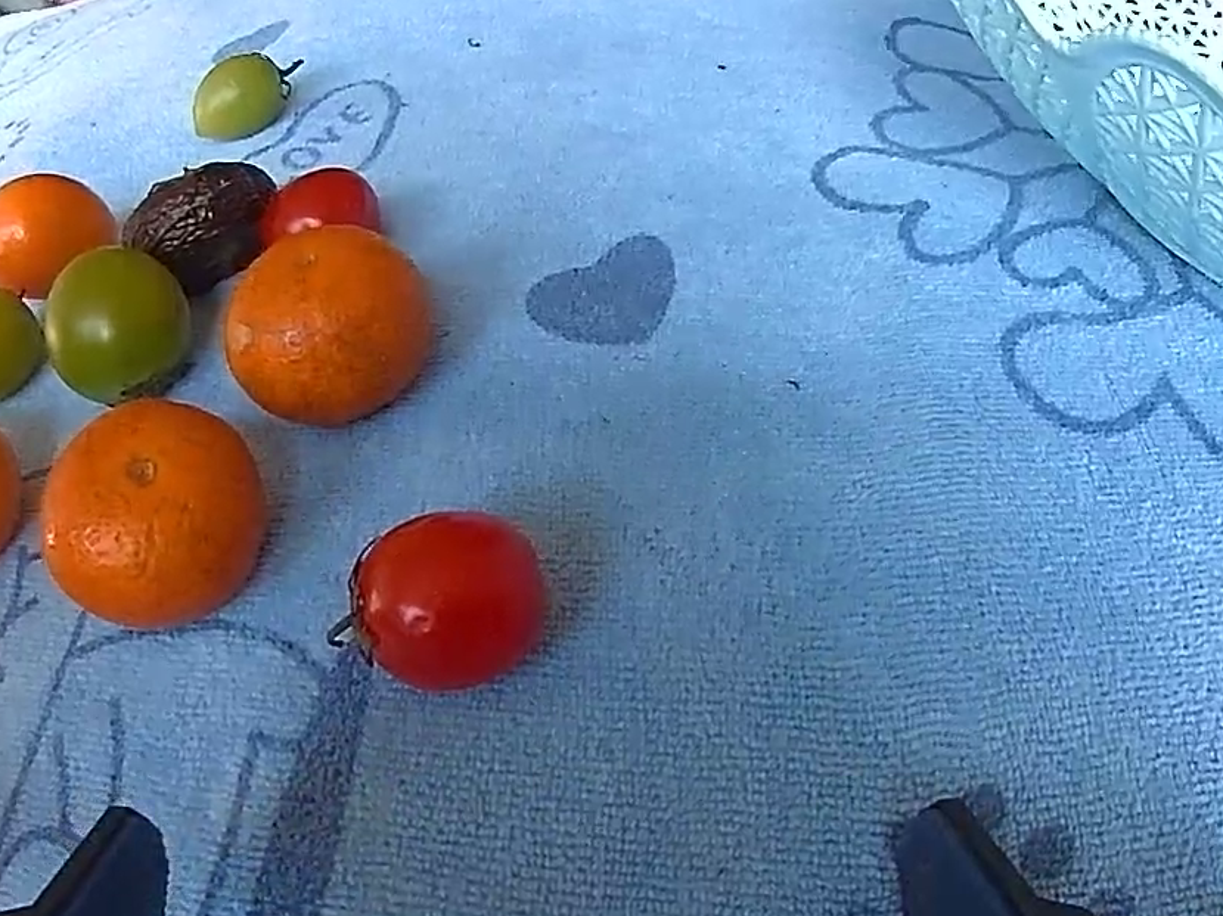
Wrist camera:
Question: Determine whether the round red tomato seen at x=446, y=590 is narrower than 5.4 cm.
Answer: Yes.

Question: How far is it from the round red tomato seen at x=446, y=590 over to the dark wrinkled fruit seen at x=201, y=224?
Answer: About 11.9 cm.

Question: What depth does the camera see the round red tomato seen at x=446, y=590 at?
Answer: The round red tomato seen at x=446, y=590 sits about 12.2 cm away.

